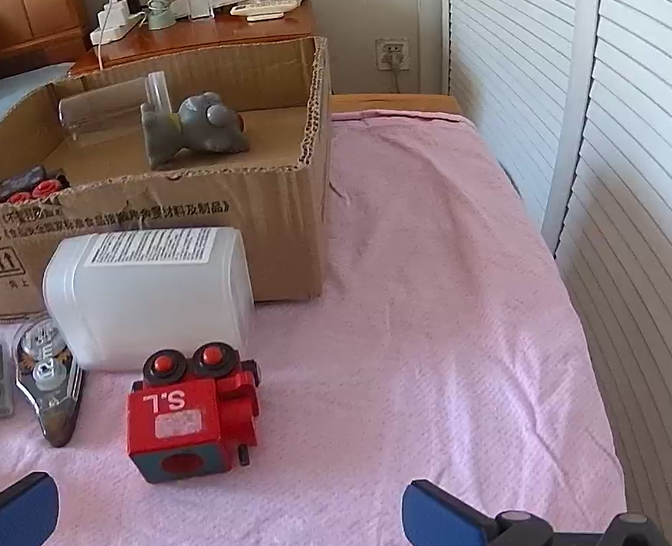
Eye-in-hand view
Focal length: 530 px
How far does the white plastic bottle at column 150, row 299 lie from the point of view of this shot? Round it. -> The camera is 21 cm from the white plastic bottle at column 150, row 299.
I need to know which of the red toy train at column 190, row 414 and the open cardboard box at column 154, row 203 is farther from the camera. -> The open cardboard box is the more distant one.
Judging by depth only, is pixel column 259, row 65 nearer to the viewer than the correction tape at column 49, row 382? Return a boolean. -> false
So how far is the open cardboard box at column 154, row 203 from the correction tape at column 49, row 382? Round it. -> Close to 10 cm.
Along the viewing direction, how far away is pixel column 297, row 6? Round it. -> Estimated at 102 cm.
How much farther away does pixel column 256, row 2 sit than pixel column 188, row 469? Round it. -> Roughly 87 cm farther from the camera.
